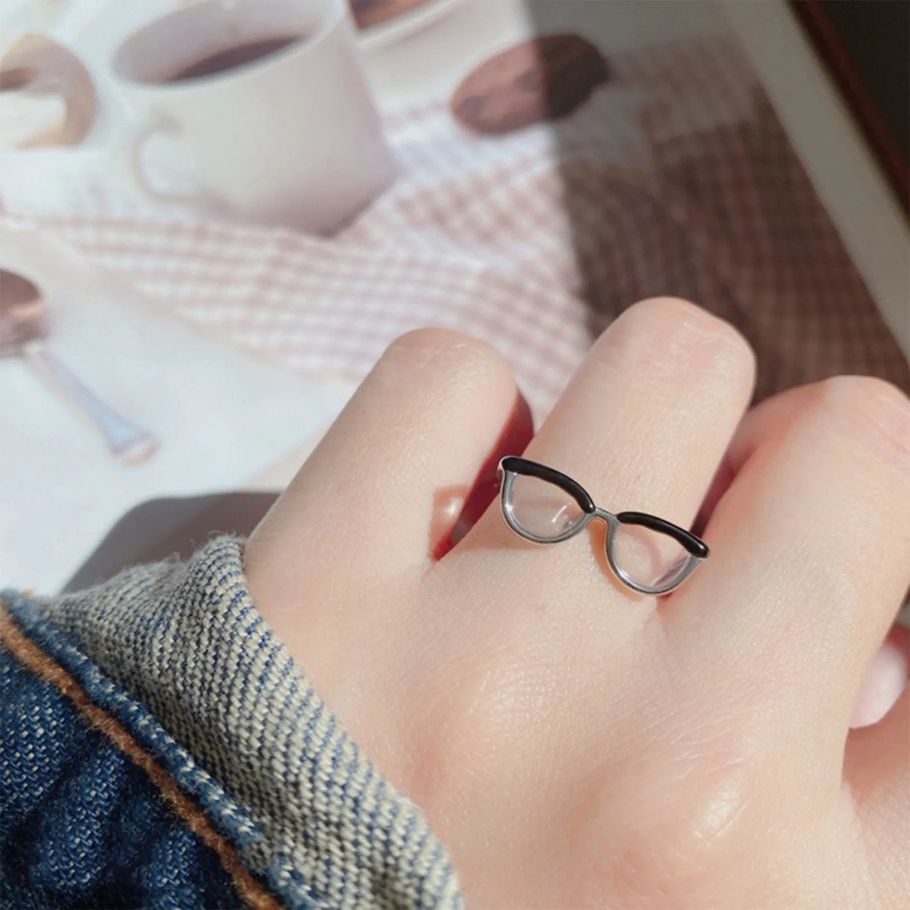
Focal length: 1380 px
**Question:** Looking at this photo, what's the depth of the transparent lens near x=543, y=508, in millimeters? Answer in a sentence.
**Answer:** The depth of the transparent lens near x=543, y=508 is 140 mm.

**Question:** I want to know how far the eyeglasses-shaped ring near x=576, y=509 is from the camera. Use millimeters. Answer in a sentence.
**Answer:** The camera sees the eyeglasses-shaped ring near x=576, y=509 at a depth of 139 mm.

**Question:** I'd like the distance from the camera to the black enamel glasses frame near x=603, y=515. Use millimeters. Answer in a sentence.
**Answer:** The black enamel glasses frame near x=603, y=515 appears at a camera distance of 138 mm.

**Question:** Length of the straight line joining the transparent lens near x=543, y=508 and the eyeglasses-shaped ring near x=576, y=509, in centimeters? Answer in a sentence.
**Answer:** As the crow flies, the transparent lens near x=543, y=508 to the eyeglasses-shaped ring near x=576, y=509 is 0.3 cm.

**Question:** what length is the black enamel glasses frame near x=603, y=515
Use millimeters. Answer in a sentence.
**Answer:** Tip to tip, the black enamel glasses frame near x=603, y=515 measures about 21 mm.

